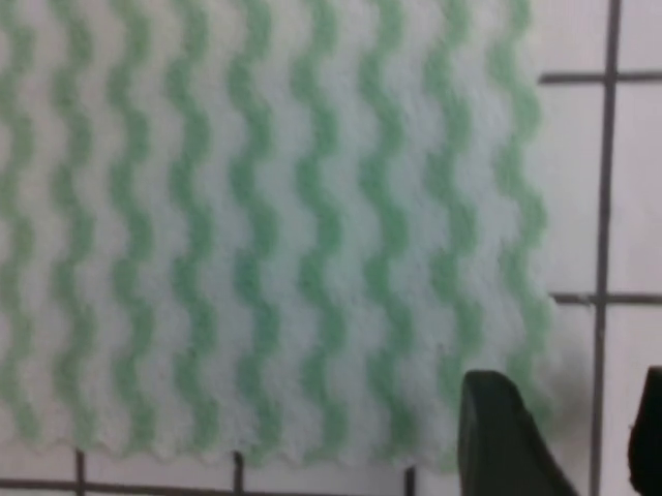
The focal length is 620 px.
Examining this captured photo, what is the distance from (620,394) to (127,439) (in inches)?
5.21

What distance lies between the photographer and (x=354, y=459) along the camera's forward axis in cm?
16.7

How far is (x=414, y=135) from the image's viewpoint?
0.160 meters

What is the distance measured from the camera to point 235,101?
0.551ft

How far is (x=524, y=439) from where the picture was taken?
0.277 feet

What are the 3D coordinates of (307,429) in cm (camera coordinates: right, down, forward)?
(-0.5, 4.6, 16.7)

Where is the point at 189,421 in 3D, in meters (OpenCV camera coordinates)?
(-0.038, 0.046, 0.175)

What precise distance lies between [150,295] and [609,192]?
12.2 centimetres

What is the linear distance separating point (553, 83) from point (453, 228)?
4.3cm

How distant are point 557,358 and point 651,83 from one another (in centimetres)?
7.0

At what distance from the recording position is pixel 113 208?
0.175m

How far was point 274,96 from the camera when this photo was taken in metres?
0.166

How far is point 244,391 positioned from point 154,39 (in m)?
0.099

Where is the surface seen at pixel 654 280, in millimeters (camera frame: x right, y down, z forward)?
(79, 6, 151)

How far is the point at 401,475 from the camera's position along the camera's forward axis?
165mm

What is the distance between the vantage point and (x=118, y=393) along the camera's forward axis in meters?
0.178

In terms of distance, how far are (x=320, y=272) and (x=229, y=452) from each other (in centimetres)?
5.7

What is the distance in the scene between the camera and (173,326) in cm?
17.3
